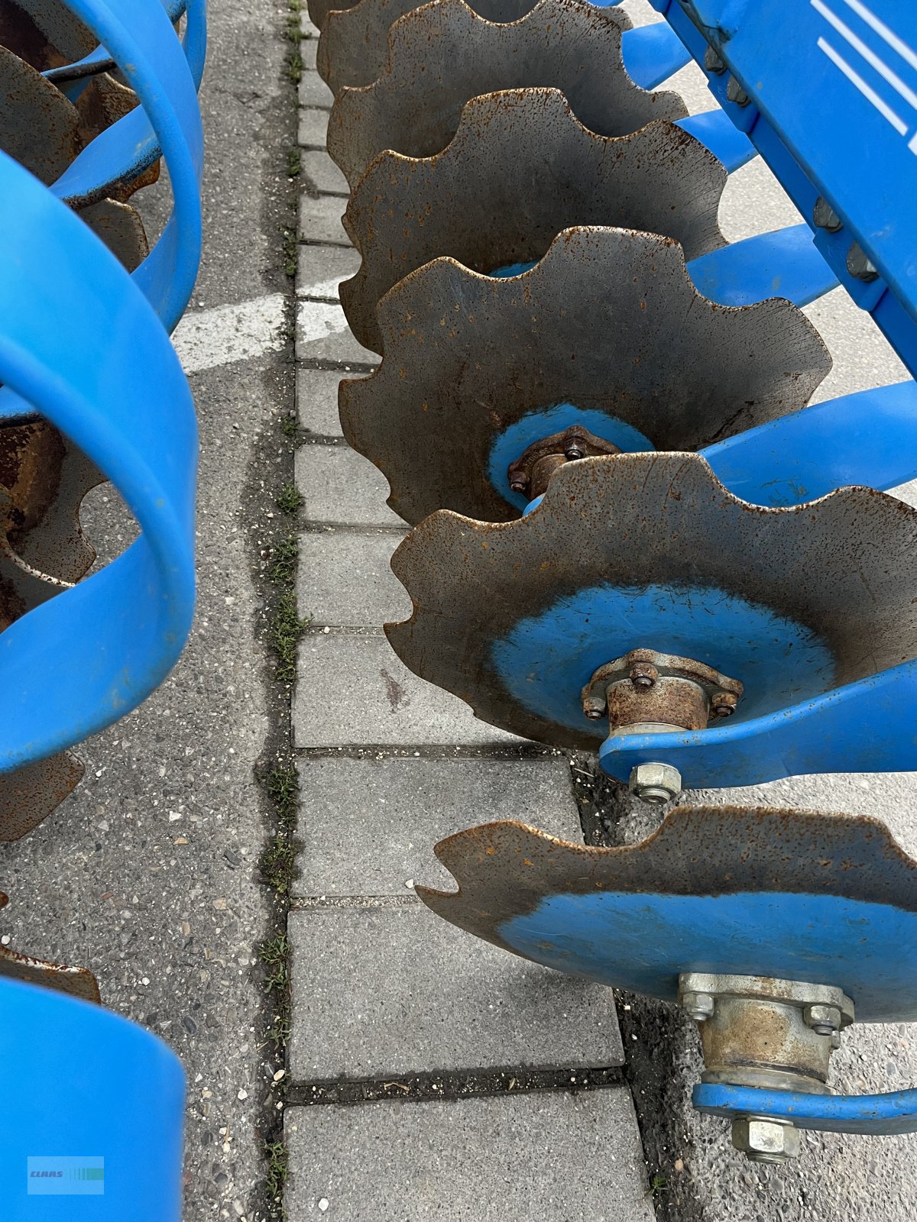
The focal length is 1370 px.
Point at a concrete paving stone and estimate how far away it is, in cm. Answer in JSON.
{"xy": [432, 1001], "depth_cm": 134.1}
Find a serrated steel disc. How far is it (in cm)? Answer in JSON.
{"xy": [564, 368], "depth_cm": 135.4}
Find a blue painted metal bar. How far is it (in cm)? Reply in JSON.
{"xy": [764, 269], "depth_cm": 154.3}
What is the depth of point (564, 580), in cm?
121.6
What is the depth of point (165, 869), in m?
1.391
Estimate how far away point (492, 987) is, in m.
1.356
